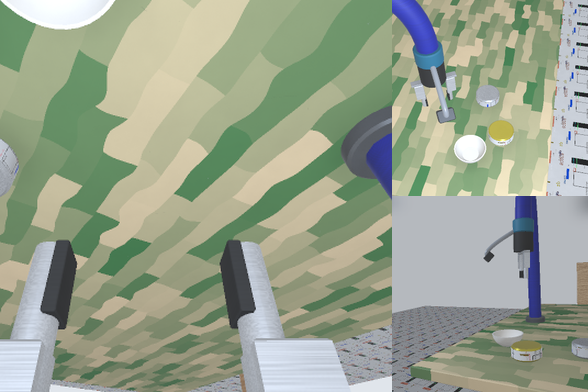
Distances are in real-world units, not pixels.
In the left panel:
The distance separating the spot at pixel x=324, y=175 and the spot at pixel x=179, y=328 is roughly 53 cm.
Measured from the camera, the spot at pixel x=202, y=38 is 27 cm away.
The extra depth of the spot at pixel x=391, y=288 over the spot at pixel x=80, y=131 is 34 cm.
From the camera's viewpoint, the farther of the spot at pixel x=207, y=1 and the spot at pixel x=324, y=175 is the spot at pixel x=324, y=175.
